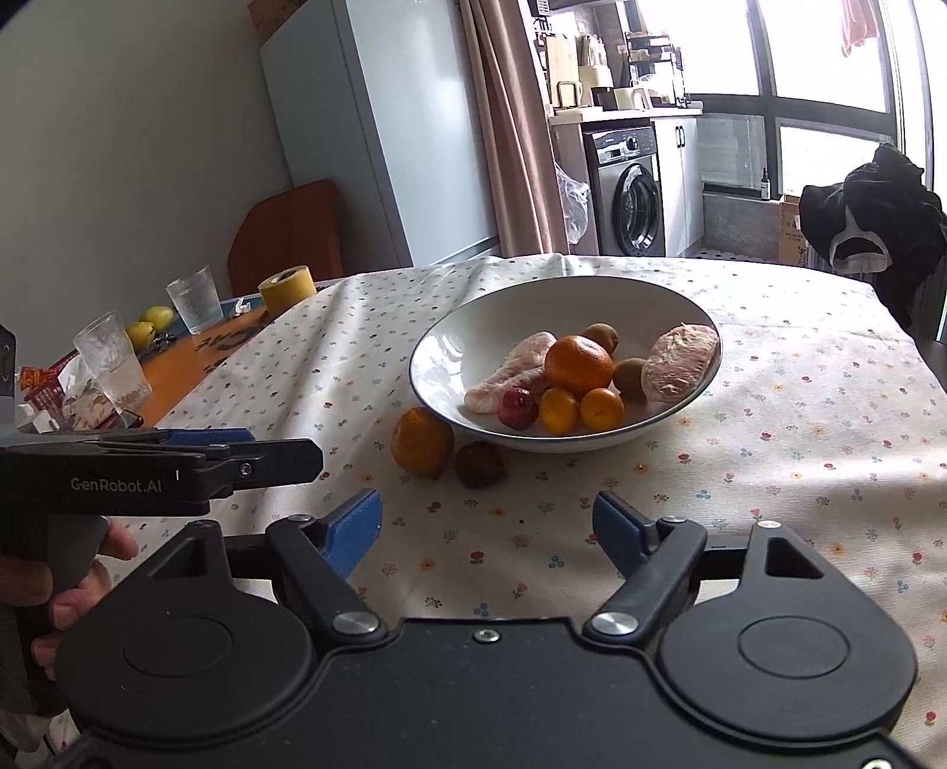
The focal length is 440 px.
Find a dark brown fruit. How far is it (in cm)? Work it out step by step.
Position in the image: (478, 463)
Opposite edges: (456, 472), (501, 457)
Size in pixels = sqrt((501 - 456)**2 + (472 - 457)**2) = 47 px
Real size ~ 2.6 cm
Distance from the camera = focal length * real size / size in pixels = 440 * 2.6 / 47 = 24.3 cm
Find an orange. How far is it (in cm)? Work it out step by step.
Position in the image: (577, 367)
Opposite edges: (547, 353), (610, 380)
Size in pixels = sqrt((610 - 547)**2 + (380 - 353)**2) = 69 px
Real size ~ 4.2 cm
Distance from the camera = focal length * real size / size in pixels = 440 * 4.2 / 69 = 26.8 cm
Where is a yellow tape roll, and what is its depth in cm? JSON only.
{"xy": [287, 287], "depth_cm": 56.3}
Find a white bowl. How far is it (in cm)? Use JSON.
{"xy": [468, 343], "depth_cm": 34.1}
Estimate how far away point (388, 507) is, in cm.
24.2
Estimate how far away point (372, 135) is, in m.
0.91
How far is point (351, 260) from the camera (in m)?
1.22
